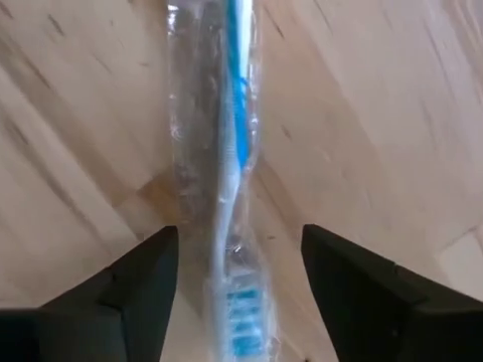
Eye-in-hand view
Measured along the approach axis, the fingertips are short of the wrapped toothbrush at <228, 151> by 0.6 cm.
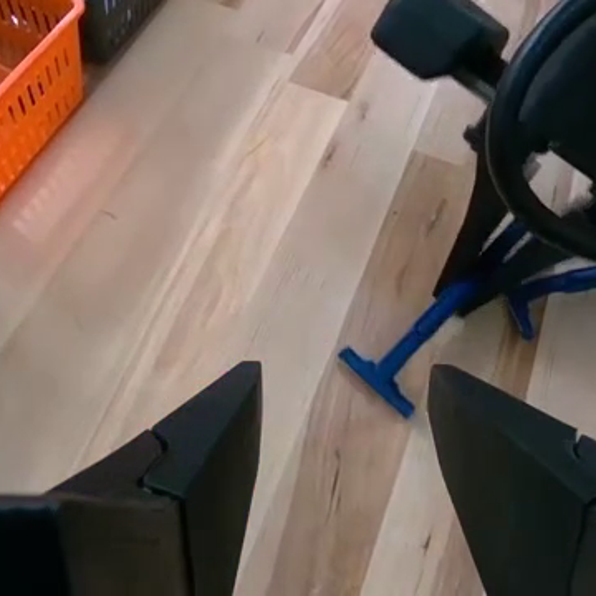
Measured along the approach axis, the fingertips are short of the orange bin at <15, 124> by 16.3 cm.
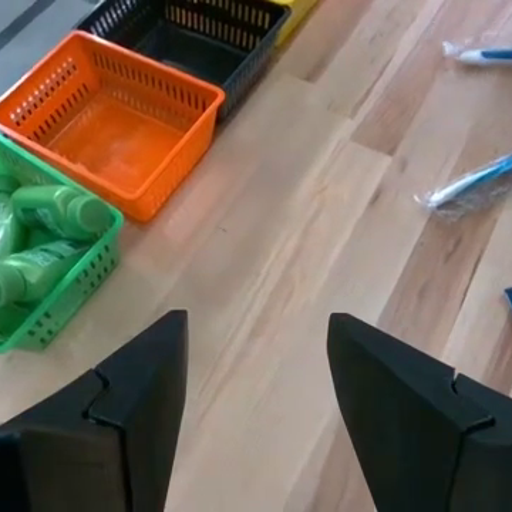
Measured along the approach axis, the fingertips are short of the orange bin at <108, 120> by 32.7 cm.
